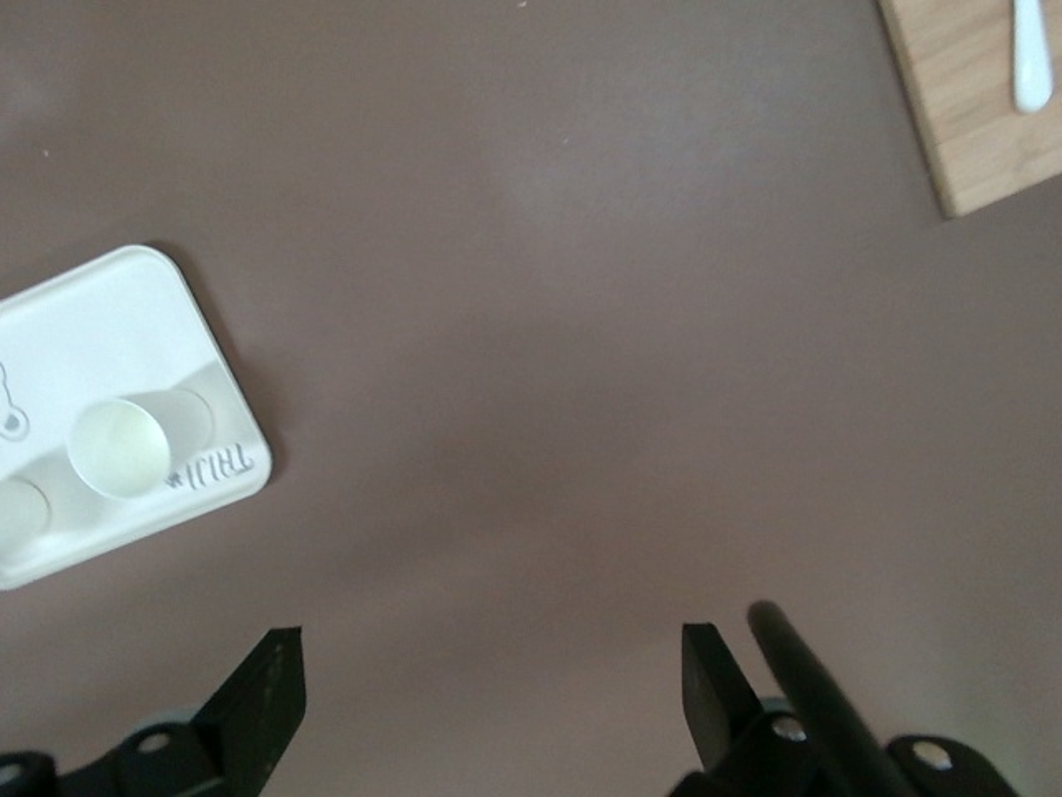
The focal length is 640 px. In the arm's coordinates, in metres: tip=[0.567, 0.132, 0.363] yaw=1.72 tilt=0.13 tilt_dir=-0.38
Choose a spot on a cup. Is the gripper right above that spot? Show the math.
Cup: at (121, 449)
Where the gripper would land: (546, 372)
Error right in the picture ≈ -0.320 m
Error up in the picture ≈ -0.047 m
Picture right, in the arm's axes = (cos(yaw), sin(yaw)) = (cos(1.72), sin(1.72)) = (-0.149, 0.989)
Picture up, in the arm's axes = (-sin(yaw), cos(yaw)) = (-0.989, -0.149)
Move = error right * picture right + error up * picture up = -0.320 * (-0.149, 0.989) + (-0.047) * (-0.989, -0.149) = (0.094, -0.309) m
Target = tip + move = (0.567, 0.132) + (0.094, -0.309) = (0.661, -0.177) m
Distance to move = sqrt(0.094^2 + (-0.309)^2) = 0.323 m
Lined up (within 0.02 m)? 0.323 >= 0.02, so no
